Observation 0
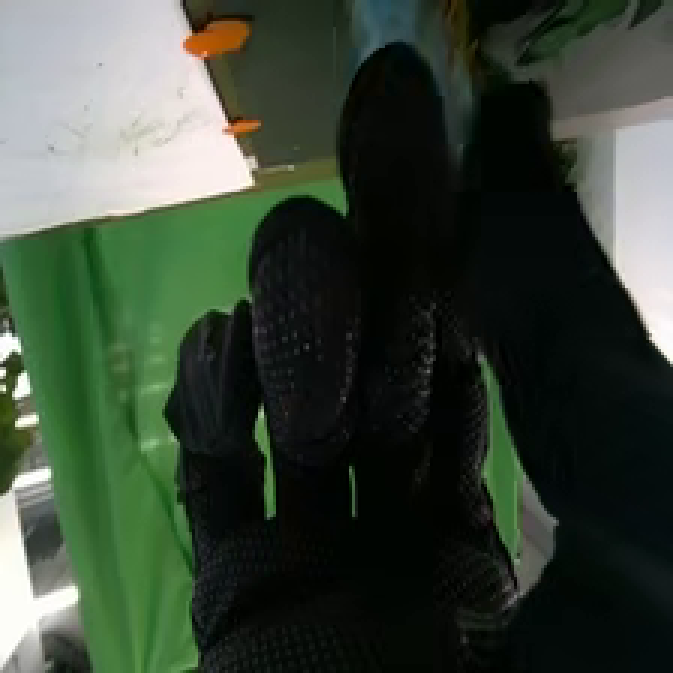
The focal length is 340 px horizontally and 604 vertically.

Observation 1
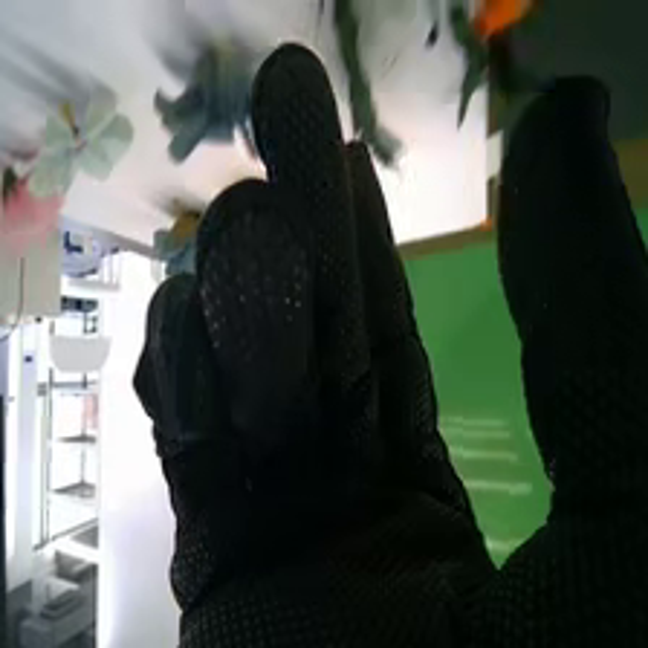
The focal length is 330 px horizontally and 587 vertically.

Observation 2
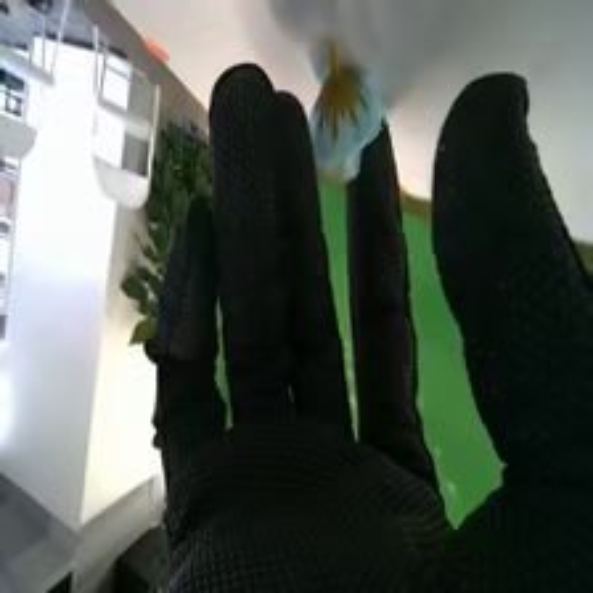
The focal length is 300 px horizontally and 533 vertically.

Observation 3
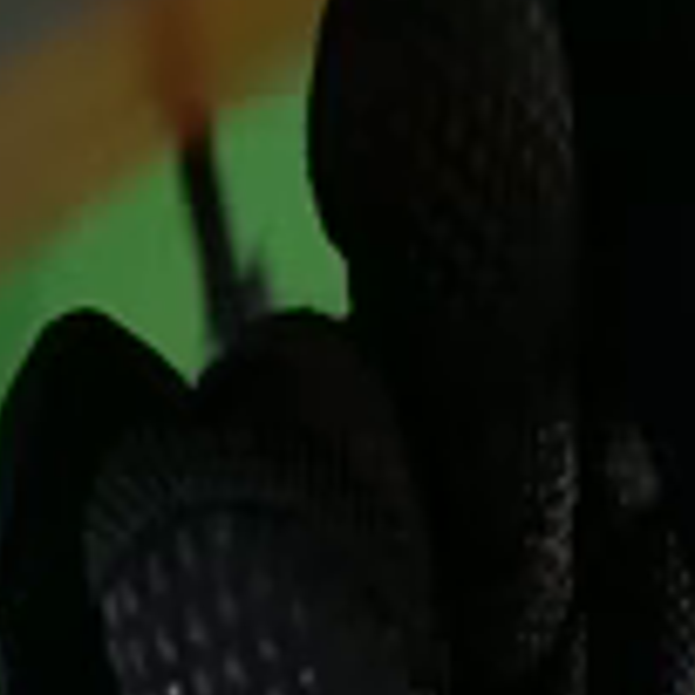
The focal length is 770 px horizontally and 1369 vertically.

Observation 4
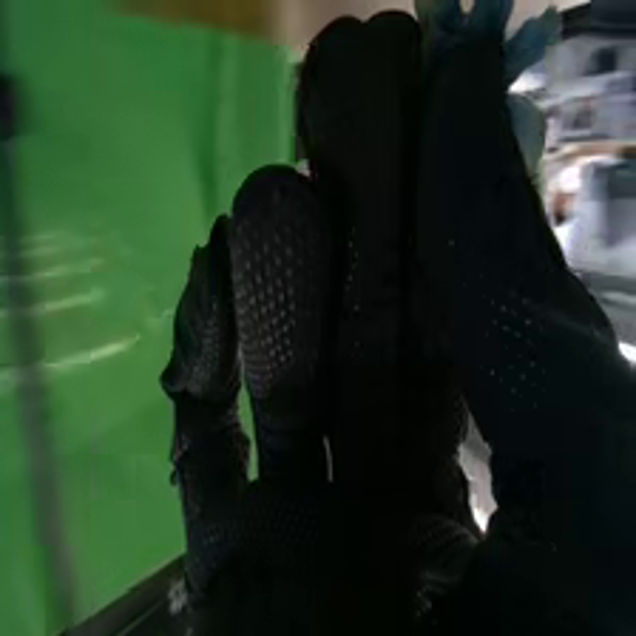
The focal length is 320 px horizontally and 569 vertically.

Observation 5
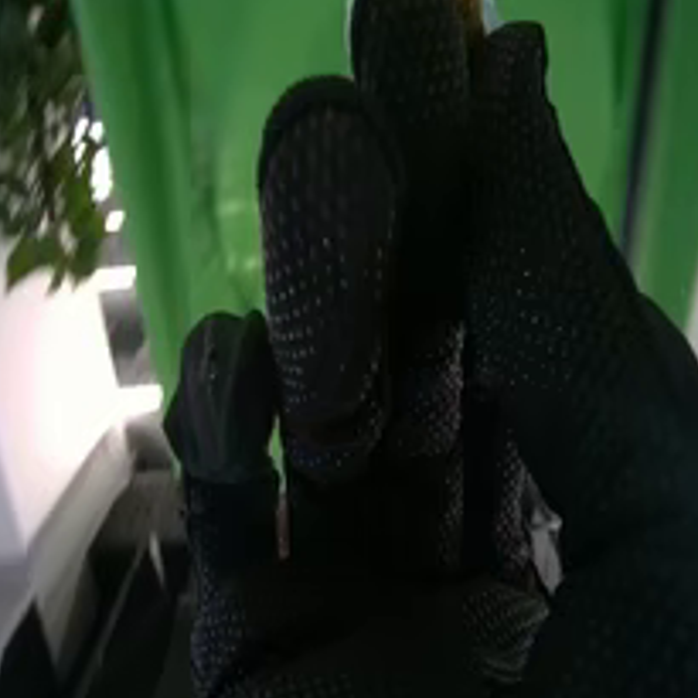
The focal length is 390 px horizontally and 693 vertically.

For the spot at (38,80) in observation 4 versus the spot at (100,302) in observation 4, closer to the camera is the spot at (38,80) in observation 4.
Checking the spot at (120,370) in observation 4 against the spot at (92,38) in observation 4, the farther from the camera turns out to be the spot at (120,370) in observation 4.
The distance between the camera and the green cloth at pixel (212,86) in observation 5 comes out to 113 centimeters.
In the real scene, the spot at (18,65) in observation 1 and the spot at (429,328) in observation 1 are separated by 117 centimeters, point to point.
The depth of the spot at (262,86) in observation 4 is 122 centimeters.
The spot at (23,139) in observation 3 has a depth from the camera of 33 centimeters.
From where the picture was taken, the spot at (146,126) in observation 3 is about 37 centimeters away.
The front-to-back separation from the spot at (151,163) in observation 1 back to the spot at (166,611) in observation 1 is 257 centimeters.
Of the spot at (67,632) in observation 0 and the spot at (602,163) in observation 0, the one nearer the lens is the spot at (602,163) in observation 0.
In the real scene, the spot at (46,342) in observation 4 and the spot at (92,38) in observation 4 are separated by 54 centimeters, point to point.
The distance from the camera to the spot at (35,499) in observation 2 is 255 centimeters.
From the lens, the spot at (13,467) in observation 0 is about 235 centimeters away.
